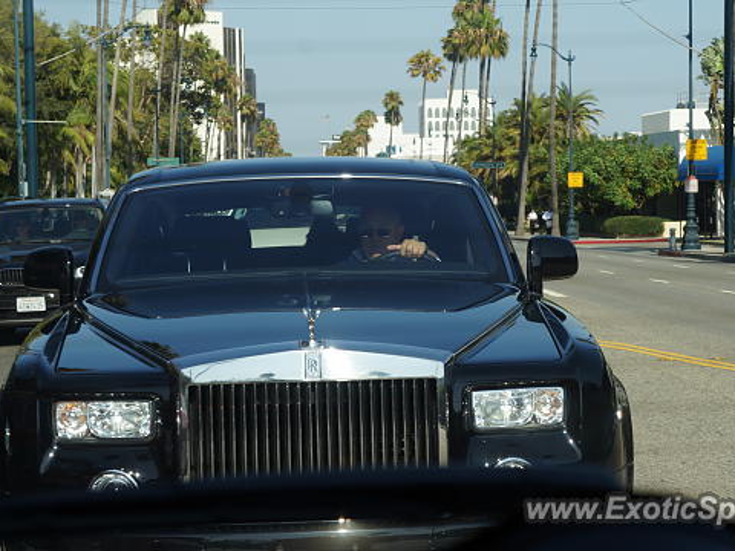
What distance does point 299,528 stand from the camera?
8.60 feet

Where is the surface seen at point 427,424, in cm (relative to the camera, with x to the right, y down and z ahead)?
(18, 44, 402)

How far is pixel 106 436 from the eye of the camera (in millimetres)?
4109

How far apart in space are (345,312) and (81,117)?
249 ft

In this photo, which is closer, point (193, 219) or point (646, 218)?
point (193, 219)

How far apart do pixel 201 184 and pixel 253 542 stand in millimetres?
3029

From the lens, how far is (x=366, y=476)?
2.33m

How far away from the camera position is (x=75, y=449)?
4.08 meters

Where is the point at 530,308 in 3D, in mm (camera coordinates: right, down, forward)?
(609, 123, 5071)

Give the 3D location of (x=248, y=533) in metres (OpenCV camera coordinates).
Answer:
(-0.26, 0.56, 2.97)

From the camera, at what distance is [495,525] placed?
2.23 m

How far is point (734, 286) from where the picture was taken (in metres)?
27.2

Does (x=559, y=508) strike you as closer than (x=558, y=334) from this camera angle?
Yes

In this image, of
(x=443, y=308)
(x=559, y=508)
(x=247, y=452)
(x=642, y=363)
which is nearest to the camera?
(x=559, y=508)

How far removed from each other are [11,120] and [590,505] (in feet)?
243

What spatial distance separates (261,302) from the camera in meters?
4.77

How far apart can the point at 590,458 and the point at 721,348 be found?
1127cm

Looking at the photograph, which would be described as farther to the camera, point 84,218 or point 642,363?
point 84,218

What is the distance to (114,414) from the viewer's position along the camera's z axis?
4120 mm

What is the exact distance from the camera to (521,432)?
4.13 m

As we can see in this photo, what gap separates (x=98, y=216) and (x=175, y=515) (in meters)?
16.0

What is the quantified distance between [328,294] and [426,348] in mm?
791

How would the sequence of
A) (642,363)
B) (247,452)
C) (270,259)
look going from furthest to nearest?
(642,363) → (270,259) → (247,452)
